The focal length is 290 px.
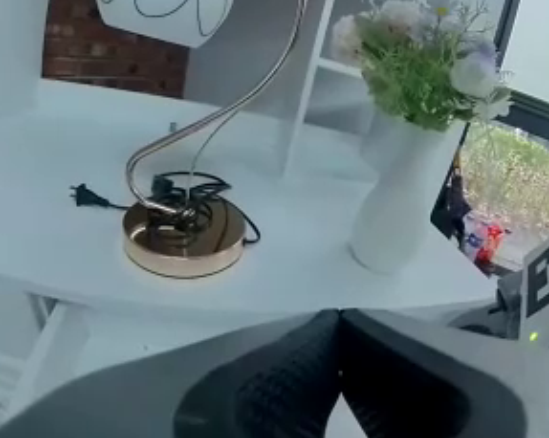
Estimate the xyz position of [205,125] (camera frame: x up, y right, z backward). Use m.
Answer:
(0.098, -0.075, -0.299)

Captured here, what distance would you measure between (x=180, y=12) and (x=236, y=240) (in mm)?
245

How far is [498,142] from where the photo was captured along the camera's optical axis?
1.007 m

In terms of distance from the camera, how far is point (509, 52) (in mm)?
755

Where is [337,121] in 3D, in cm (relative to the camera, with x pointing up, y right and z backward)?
(31.5, 19.9, -87.9)

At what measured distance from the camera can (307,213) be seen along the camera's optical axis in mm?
491

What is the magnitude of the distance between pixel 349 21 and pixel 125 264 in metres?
0.359

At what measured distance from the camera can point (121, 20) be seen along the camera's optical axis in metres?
0.201

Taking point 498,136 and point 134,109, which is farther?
point 498,136

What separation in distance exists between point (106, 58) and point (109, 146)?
548 mm

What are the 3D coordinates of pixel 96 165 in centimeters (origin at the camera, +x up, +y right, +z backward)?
(8.7, -32.5, -49.7)

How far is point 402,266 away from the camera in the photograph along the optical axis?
1.222ft

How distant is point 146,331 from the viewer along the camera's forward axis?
36.3 centimetres

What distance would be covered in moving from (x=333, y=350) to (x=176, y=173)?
487 millimetres

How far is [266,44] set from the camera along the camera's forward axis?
0.891 metres

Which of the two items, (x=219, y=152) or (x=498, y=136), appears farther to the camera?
(x=498, y=136)

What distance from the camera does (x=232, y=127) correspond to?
0.767 metres

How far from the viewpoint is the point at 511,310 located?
154 millimetres

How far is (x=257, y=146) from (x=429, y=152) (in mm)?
528

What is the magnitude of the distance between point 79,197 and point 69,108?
1.620ft

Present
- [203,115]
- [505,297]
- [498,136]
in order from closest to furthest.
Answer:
[505,297] → [203,115] → [498,136]

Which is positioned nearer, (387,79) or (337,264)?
(387,79)

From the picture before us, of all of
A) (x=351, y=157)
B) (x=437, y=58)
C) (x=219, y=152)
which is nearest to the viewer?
(x=437, y=58)
